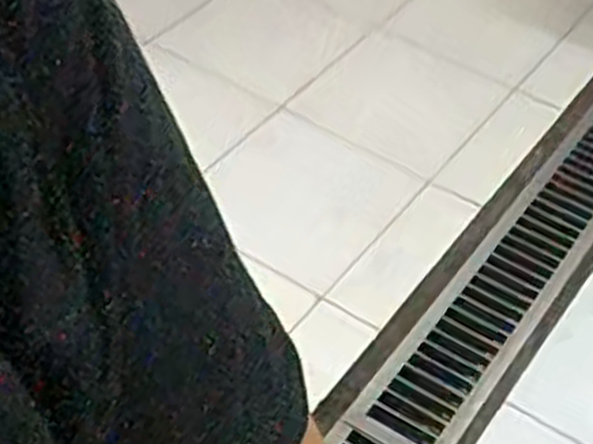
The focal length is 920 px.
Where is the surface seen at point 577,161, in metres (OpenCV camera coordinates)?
(0.620, -0.133, 1.965)

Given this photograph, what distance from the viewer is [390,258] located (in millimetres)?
1745

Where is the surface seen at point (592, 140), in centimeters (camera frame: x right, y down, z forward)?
(65.0, -17.7, 195.6)

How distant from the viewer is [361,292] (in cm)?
176.2

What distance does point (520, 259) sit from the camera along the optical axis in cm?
192.1

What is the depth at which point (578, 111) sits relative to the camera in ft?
6.30

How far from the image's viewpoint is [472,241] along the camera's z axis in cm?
193.2

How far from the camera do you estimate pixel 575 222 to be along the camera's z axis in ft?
6.42

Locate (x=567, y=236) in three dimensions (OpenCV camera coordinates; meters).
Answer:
(0.594, 0.031, 1.941)

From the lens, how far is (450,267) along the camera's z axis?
1918 mm

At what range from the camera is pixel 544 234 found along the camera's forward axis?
1.94 meters

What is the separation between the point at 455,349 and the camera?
172.2 cm
